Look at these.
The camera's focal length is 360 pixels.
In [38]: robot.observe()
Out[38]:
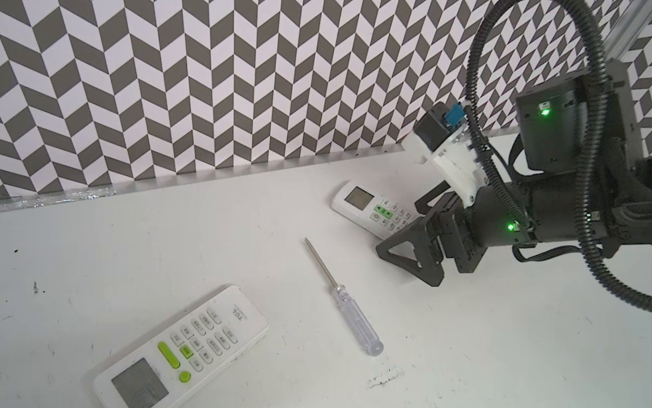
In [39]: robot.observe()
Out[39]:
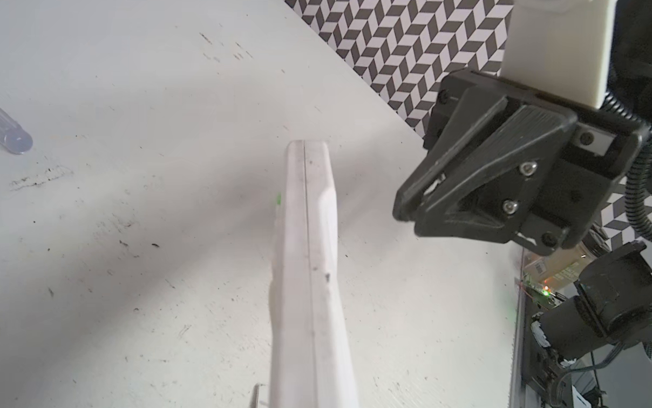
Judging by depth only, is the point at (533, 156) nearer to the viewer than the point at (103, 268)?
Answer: yes
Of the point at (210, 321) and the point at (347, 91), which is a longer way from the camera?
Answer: The point at (347, 91), it's more distant.
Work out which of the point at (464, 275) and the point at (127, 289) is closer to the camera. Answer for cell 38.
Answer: That would be the point at (127, 289).
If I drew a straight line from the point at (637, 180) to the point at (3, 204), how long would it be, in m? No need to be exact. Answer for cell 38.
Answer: Straight line: 0.56m.
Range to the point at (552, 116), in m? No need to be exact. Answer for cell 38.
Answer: It's about 0.27m away.
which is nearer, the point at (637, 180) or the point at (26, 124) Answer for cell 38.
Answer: That would be the point at (637, 180).
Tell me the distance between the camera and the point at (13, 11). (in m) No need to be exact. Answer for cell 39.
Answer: Looks like 0.33m.
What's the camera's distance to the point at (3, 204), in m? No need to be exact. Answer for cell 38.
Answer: Depth: 0.37m.
